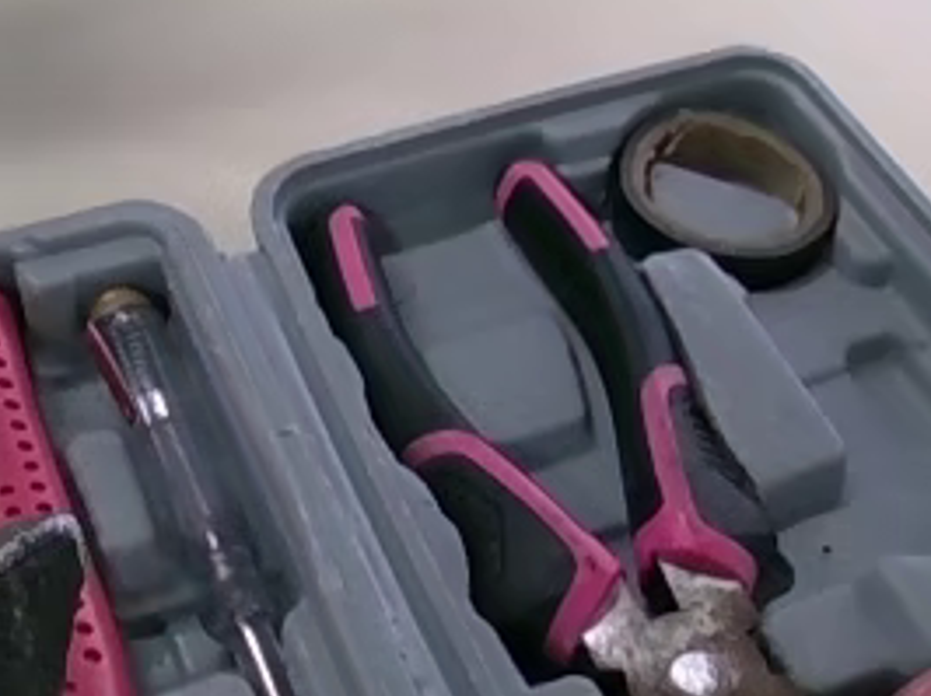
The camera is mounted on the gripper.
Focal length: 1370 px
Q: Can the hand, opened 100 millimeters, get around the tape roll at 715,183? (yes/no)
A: Yes
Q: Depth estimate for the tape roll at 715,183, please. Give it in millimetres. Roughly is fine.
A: 274
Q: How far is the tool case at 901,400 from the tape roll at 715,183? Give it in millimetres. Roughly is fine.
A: 61
